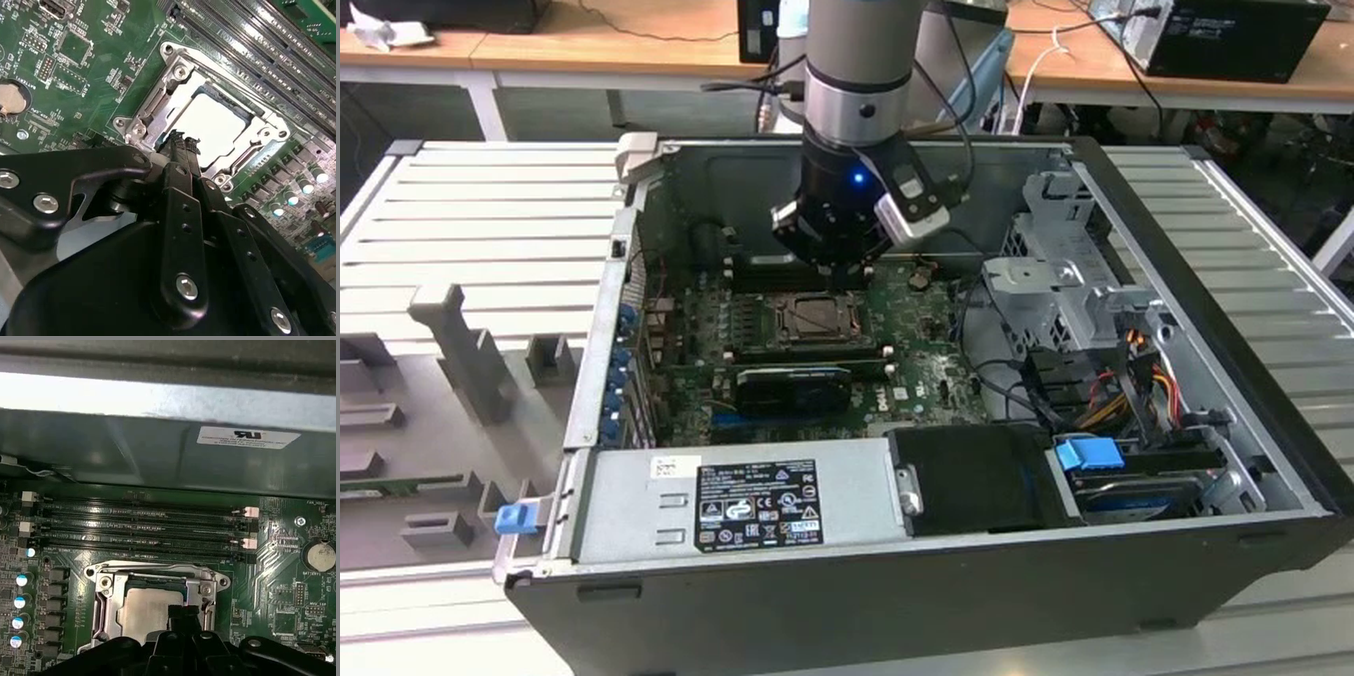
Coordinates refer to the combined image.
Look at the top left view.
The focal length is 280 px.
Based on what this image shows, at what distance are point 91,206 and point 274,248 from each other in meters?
0.069

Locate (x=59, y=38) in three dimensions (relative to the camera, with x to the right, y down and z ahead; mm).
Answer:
(-62, -74, 155)

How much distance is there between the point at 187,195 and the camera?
0.350ft

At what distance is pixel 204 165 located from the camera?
195 mm

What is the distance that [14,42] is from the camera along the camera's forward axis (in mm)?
156

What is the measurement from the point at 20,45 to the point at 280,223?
0.749 feet

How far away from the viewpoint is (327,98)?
0.173 m

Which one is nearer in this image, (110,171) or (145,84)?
(110,171)

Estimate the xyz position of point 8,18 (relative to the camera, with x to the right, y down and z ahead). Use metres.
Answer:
(-0.088, -0.083, 0.149)

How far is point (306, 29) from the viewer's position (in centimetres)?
14.3

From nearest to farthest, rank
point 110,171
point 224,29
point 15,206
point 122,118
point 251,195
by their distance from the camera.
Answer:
1. point 15,206
2. point 110,171
3. point 224,29
4. point 122,118
5. point 251,195

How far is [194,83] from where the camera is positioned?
0.162 metres

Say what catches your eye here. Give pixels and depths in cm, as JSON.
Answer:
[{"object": "cpu cover", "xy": [151, 106], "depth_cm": 17.1}, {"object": "coin battery", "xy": [10, 98], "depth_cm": 16.9}]

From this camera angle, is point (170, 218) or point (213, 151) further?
point (213, 151)

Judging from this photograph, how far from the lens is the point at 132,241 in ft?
0.253

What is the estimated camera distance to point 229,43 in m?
0.155

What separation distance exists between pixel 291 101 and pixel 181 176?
0.102 metres
